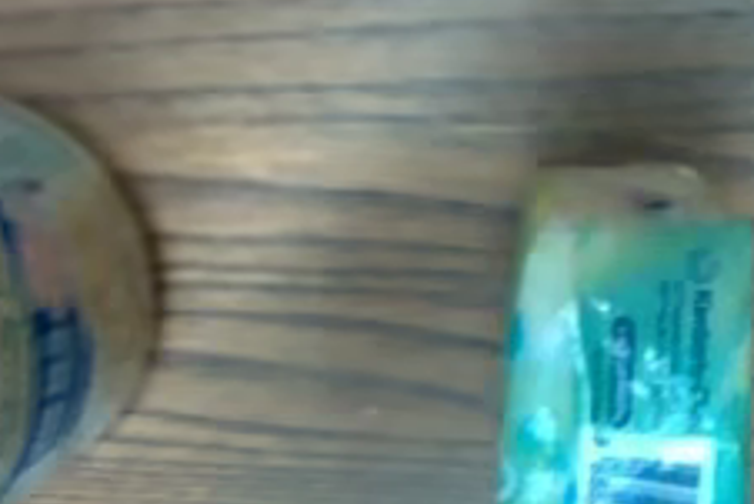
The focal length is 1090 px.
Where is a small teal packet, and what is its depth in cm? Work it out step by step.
Location: (628, 328)
Edges: (502, 475), (745, 492)
Apparent span = √((745 − 502)² + (492 − 475)²) = 244 px
True span ≈ 2.8 cm
Depth = focal length × true span / apparent span = 1090 × 2.8 / 244 = 12.5 cm
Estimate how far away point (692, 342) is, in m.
0.12
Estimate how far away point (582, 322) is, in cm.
12.1
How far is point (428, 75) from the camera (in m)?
0.17
